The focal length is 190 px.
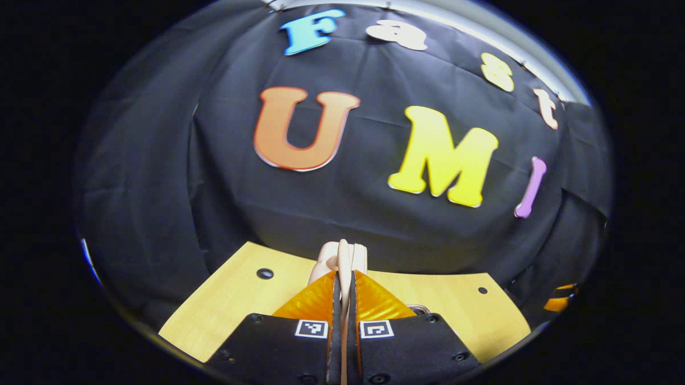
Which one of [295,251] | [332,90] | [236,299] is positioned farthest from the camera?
[295,251]

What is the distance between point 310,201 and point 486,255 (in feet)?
2.408

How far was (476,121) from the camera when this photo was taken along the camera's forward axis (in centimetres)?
39.6

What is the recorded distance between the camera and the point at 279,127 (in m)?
0.453

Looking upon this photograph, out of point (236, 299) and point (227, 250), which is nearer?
point (236, 299)

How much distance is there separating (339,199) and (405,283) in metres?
0.383

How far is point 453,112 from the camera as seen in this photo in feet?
1.310

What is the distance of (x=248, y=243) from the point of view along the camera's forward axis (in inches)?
21.04

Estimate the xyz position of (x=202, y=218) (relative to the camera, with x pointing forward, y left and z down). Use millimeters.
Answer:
(498, 508, 105)

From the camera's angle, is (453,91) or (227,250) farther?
(227,250)

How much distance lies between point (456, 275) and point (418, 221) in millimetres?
362

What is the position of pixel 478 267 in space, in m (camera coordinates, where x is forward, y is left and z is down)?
(0.542, -0.577, 0.363)

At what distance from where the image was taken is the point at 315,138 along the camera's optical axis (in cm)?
45.9

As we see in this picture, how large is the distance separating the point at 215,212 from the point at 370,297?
0.629 metres

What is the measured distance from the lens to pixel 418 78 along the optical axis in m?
0.376

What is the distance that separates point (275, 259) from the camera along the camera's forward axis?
50.6cm

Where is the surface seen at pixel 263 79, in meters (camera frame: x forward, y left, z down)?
(0.405, 0.244, -0.389)

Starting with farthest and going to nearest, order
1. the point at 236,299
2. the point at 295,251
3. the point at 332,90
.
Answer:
the point at 295,251, the point at 332,90, the point at 236,299

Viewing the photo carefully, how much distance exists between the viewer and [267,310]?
0.997 ft

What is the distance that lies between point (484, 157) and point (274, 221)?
710 millimetres

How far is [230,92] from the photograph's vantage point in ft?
1.305

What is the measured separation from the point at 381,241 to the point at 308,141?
39.9 centimetres
